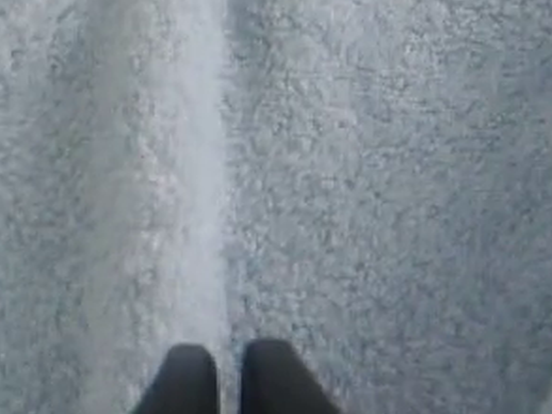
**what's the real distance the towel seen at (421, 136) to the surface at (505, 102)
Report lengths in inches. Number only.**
0.8

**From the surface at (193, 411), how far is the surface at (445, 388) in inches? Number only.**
4.0

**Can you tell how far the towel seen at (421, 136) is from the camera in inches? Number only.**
8.1

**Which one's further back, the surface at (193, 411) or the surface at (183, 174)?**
surface at (183, 174)

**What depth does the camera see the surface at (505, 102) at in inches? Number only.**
8.3

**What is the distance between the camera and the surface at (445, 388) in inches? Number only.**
7.3

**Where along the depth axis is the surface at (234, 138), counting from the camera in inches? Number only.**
8.0

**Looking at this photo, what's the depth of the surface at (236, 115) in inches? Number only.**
8.0

